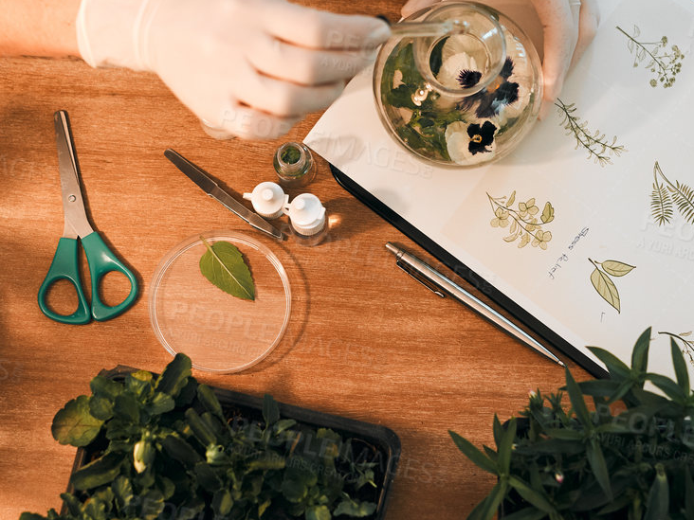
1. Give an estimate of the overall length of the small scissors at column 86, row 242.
Around 4.7 inches.
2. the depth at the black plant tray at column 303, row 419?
Around 22.8 inches.
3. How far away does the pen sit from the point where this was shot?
Around 23.6 inches.
